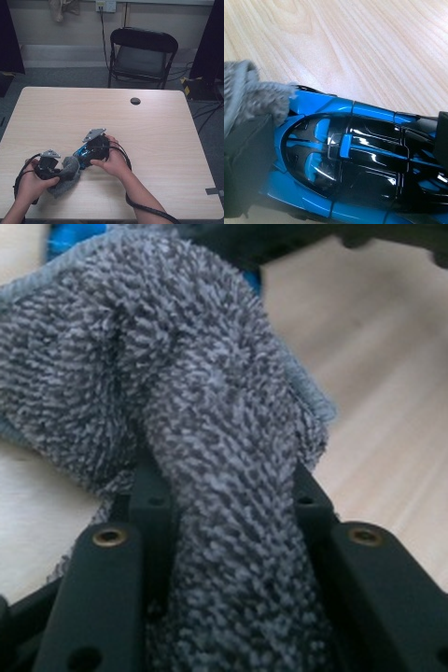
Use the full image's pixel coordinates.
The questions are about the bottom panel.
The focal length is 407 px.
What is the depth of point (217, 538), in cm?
6.2
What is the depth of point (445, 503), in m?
0.159
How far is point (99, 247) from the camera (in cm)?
7.8
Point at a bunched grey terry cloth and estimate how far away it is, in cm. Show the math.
Pixel: (189, 400)
Endpoints: (36, 271), (327, 633)
Apparent size = √((327 - 36)² + (633 - 271)²) = 464 px
Real size ≈ 8.1 cm
Depth = focal length · real size / apparent size = 407 · 8.1 / 464 = 7.1 cm
